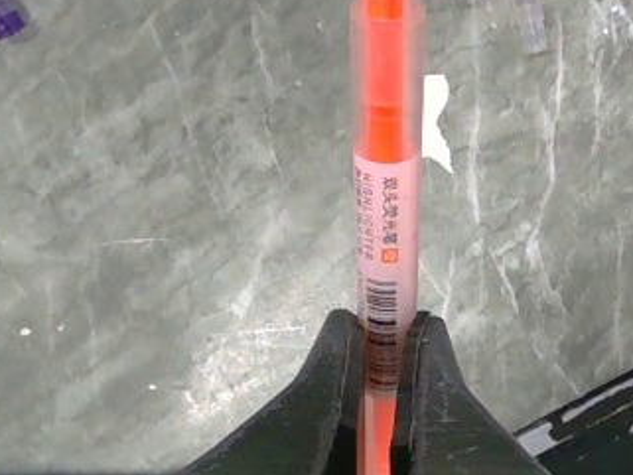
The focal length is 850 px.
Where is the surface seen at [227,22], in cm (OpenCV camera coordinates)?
(-2.7, -6.8, 27.4)

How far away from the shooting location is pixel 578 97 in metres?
0.288

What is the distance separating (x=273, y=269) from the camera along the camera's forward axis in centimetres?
29.4

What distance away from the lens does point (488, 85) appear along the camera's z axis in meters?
0.285

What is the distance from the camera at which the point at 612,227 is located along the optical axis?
11.80 inches

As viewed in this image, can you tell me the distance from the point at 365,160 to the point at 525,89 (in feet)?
0.596

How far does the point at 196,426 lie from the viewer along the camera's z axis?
305 millimetres

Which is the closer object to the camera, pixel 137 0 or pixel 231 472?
pixel 231 472

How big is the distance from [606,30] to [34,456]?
0.799ft

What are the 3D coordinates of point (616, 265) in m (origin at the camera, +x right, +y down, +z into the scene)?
(0.111, 0.010, 0.303)

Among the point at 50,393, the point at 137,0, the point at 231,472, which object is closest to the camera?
the point at 231,472

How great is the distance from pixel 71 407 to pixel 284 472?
23.6 cm

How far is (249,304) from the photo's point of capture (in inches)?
11.67

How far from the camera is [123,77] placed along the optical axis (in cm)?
27.6

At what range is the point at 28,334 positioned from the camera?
293 mm

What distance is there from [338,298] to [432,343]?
0.177m

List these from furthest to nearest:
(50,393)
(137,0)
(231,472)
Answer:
1. (50,393)
2. (137,0)
3. (231,472)

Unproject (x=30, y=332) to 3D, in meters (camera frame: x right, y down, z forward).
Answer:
(-0.092, 0.031, 0.293)

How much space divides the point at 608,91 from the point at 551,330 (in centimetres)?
8.9

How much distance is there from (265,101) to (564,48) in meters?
0.103

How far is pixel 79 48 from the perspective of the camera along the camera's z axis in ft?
0.897

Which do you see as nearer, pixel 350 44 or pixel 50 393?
pixel 350 44
